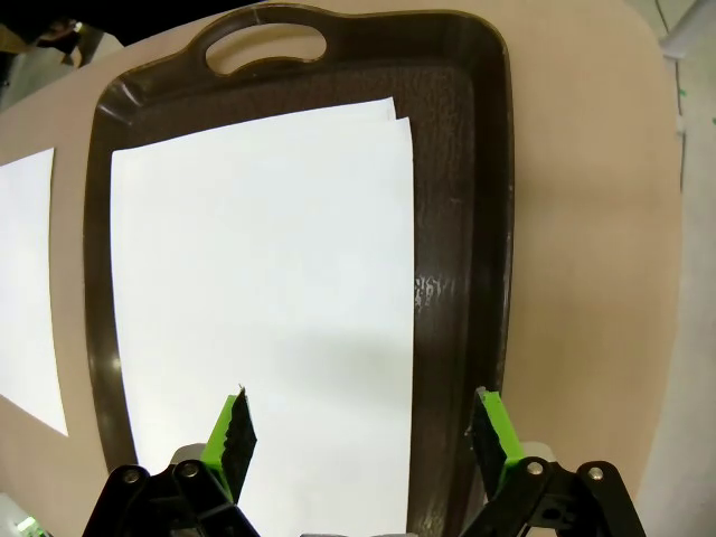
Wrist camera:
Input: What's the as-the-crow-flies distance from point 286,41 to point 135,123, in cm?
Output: I'd say 13.3 cm.
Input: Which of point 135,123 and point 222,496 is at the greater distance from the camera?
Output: I'd go with point 135,123.
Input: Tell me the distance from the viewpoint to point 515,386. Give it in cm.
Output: Estimated at 20.1 cm.
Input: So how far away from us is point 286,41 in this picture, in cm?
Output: Depth: 21.6 cm.
